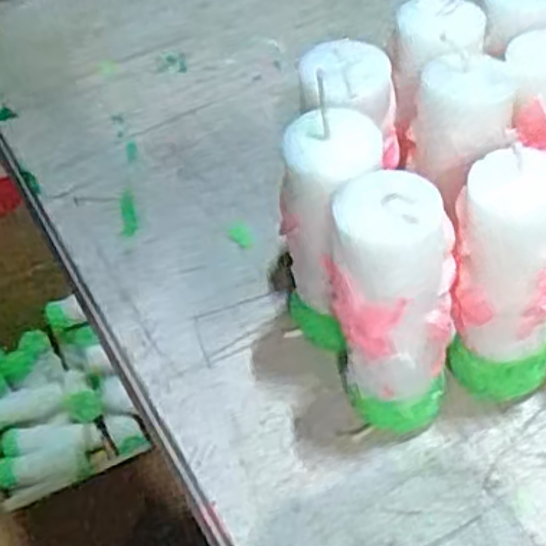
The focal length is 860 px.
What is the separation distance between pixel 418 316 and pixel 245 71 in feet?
0.92

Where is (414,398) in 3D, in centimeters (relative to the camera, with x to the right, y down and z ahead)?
(5.5, 4.9, 32.6)

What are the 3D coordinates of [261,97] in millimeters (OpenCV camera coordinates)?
(-6, -102, 505)

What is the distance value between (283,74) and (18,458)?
87.1 cm

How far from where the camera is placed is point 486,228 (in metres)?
0.29

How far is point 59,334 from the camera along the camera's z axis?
1.28m

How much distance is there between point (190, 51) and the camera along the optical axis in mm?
548

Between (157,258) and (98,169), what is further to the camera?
(98,169)

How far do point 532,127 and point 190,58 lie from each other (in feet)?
0.90

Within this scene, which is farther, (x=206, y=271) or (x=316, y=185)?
(x=206, y=271)

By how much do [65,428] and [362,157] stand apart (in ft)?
3.33

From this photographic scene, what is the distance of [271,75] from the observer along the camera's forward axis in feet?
1.70

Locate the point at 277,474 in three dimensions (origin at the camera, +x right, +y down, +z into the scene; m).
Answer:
(0.002, 0.081, 0.342)

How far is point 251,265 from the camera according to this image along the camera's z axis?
16.45 inches

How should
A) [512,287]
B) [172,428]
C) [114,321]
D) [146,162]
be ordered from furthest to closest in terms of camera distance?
[146,162], [114,321], [172,428], [512,287]

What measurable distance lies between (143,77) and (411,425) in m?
0.30

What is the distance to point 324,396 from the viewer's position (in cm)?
36.0

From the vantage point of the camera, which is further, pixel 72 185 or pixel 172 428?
pixel 72 185

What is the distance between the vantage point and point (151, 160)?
0.49 metres

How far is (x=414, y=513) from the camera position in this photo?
12.57 inches

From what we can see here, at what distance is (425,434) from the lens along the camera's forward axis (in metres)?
0.34

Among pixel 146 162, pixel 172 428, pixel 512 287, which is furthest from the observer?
pixel 146 162
